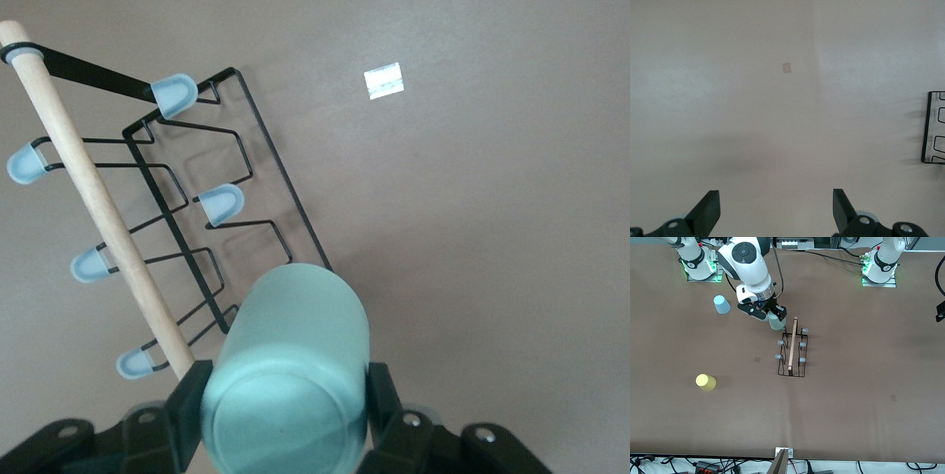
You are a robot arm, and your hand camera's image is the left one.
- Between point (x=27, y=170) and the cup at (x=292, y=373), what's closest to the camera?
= cup at (x=292, y=373)
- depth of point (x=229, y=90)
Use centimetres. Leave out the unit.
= 36.2
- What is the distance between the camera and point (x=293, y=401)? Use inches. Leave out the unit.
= 4.7
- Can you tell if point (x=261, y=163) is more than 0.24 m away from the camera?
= Yes
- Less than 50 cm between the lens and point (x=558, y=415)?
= Yes
